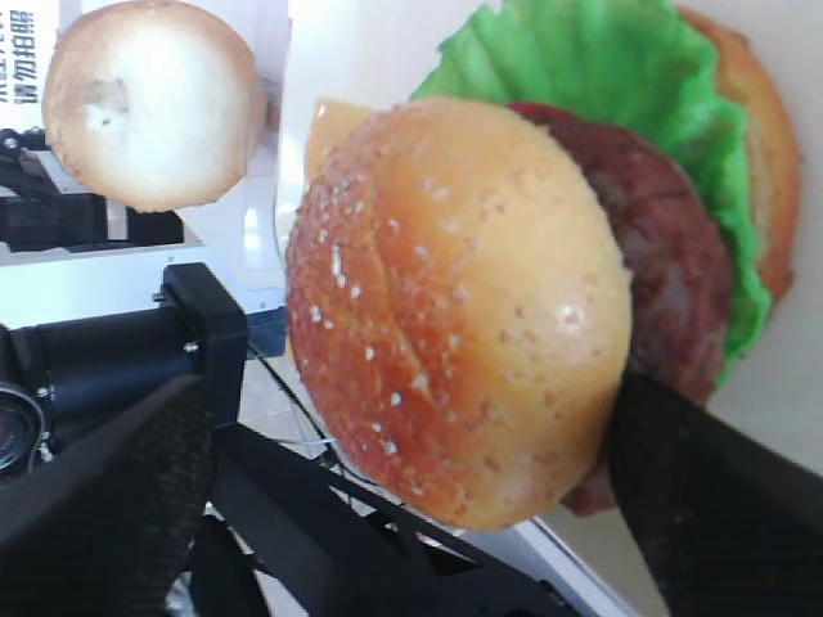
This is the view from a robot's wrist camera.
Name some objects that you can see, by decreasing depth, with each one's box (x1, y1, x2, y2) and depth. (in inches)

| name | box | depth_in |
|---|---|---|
| white tray | [275, 0, 823, 614] | 9.8 |
| yellow cheese slice | [305, 99, 375, 183] | 6.8 |
| green lettuce leaf | [413, 0, 772, 374] | 5.4 |
| brown meat patty | [512, 104, 734, 404] | 4.8 |

